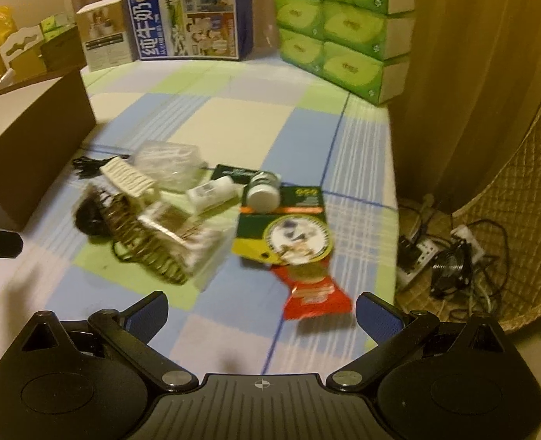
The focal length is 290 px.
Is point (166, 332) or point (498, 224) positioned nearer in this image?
point (166, 332)

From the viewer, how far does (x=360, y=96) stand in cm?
47.2

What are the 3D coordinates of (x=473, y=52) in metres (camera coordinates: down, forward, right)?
(-0.400, 0.476, 0.486)

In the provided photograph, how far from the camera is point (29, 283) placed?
0.772ft

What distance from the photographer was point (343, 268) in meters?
0.266

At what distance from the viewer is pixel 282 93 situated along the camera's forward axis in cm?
47.5

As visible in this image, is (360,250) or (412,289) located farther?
(412,289)

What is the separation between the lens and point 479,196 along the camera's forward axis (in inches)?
26.90

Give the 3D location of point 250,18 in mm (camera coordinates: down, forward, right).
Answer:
(-461, 548, -43)

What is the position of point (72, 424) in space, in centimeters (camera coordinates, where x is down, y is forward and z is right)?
(3.8, 3.4, -3.6)

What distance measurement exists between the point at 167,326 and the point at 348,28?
49.4 cm

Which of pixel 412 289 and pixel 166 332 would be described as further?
pixel 412 289

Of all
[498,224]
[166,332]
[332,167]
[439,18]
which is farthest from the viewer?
[498,224]

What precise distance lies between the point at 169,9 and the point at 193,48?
0.377 feet

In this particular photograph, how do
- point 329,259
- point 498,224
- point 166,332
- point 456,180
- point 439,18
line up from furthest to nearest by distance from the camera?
point 456,180, point 498,224, point 439,18, point 329,259, point 166,332

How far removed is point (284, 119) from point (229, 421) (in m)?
0.423

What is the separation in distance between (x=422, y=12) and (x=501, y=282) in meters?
0.644

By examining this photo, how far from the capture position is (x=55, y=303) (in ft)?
0.738

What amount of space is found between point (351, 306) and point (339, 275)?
0.181 ft

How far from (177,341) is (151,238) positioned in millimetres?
96

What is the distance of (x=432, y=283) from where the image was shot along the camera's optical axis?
0.591 m

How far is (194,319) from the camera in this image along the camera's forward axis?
230mm

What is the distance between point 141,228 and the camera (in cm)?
25.2
